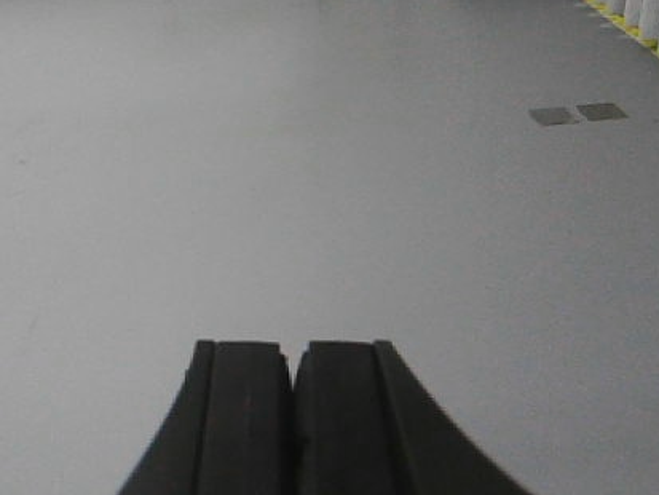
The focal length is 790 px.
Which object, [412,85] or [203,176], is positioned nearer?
[203,176]

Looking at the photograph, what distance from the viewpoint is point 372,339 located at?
4.707 ft

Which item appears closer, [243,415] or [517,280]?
[243,415]

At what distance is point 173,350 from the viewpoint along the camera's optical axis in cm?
147.9

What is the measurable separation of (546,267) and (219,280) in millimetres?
671

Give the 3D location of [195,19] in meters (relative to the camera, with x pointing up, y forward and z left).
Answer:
(0.957, 3.244, 0.561)

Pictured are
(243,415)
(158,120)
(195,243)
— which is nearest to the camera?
(243,415)

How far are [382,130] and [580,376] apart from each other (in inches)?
41.45

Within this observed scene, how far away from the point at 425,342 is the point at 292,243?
17.25 inches

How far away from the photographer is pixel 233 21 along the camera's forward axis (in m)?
3.21

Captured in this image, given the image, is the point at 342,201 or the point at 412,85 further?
the point at 412,85

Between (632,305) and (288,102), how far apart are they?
50.84 inches

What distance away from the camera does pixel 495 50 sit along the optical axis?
2.68m

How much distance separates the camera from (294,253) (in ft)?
5.68

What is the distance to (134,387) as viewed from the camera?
1.40 metres

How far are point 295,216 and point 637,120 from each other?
0.99m

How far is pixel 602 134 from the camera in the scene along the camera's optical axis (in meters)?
2.11

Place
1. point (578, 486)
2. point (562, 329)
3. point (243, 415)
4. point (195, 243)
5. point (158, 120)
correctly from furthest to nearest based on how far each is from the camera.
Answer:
point (158, 120)
point (195, 243)
point (562, 329)
point (578, 486)
point (243, 415)

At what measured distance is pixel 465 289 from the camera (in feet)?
5.20

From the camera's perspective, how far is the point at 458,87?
2449 mm

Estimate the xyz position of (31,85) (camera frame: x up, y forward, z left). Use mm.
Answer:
(574, 2734, 1056)

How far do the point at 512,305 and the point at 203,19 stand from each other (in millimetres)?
2188

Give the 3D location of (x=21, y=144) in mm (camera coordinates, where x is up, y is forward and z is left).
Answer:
(307, 2313, 918)
